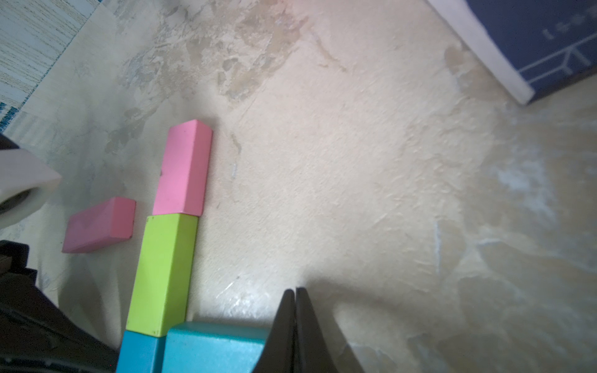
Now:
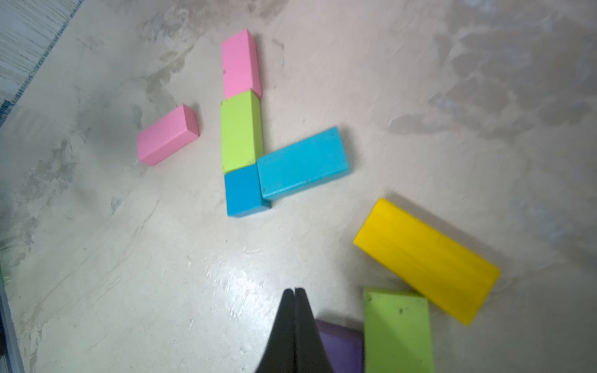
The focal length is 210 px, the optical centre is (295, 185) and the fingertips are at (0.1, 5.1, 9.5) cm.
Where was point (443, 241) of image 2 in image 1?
out of view
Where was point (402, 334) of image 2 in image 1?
out of view
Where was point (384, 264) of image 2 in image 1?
out of view
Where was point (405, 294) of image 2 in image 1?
out of view
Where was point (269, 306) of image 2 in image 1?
out of view
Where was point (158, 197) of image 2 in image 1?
[79, 296]
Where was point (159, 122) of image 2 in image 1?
[93, 209]
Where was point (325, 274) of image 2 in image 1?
out of view
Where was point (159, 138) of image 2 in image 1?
[83, 233]
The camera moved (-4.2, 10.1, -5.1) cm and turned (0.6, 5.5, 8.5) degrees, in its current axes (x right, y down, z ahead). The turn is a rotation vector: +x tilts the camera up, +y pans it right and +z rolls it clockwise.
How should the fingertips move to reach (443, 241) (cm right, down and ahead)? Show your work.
Match in image 1: out of view, so can't triangulate
Depth by eye ≈ 10.5 cm
Right of the camera = (x − centre x) × depth ÷ focal length = (443 − 295) × 10.5 ÷ 210 = 7.4 cm
Down from the camera = (y − centre y) × depth ÷ focal length = (241 − 185) × 10.5 ÷ 210 = 2.8 cm
From the fingertips = (right, down, depth) − fingertips = (7.4, 2.8, 10.5) − (0.1, 5.1, 9.5) = (7.3, -2.3, 1.0) cm
Between the fingers? no
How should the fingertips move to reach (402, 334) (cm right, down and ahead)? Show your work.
Match in image 1: out of view, so can't triangulate
Depth by eye ≈ 10.2 cm
Right of the camera ≈ 5.2 cm
Down from the camera ≈ 6.8 cm
From the fingertips = (right, down, depth) − fingertips = (5.2, 6.8, 10.2) − (0.1, 5.1, 9.5) = (5.1, 1.7, 0.7) cm
Between the fingers? no
